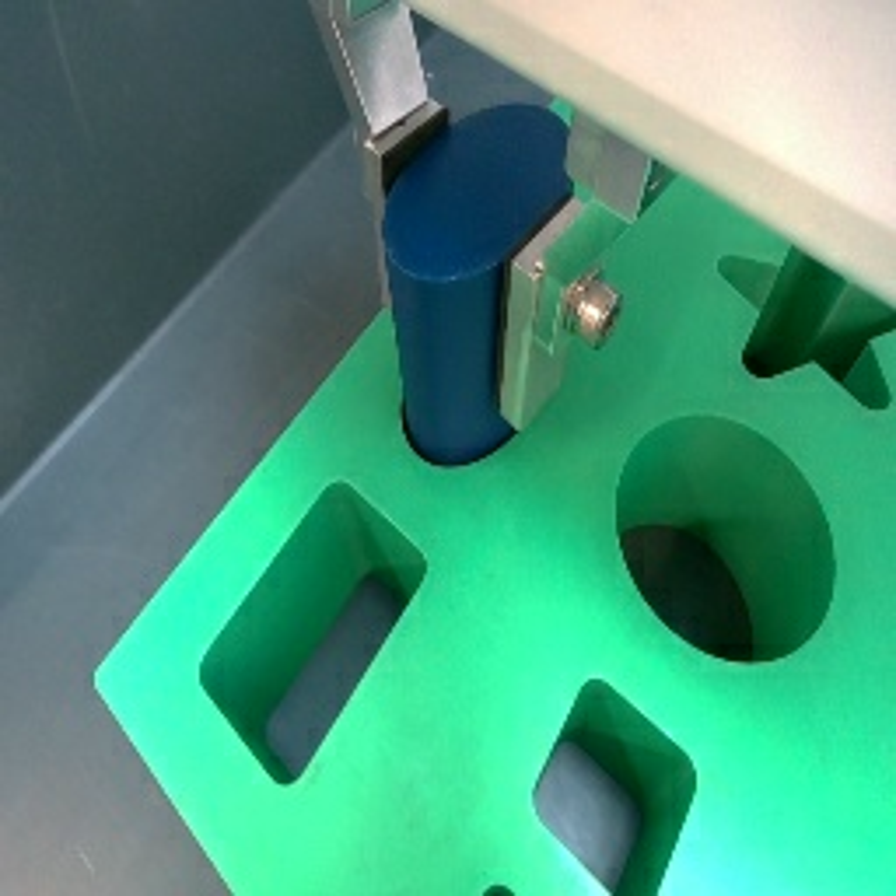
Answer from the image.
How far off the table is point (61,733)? Its height is 0.0 cm.
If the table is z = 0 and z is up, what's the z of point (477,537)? Its height is 5.2 cm.
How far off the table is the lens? The camera is at 17.8 cm.
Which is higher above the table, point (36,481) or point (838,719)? It's point (838,719).
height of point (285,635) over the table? It's 2.5 cm up.
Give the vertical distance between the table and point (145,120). It's 5.8 cm up.
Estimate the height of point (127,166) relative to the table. It's 5.1 cm up.
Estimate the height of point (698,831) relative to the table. It's 4.7 cm up.
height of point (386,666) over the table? Its height is 4.8 cm.
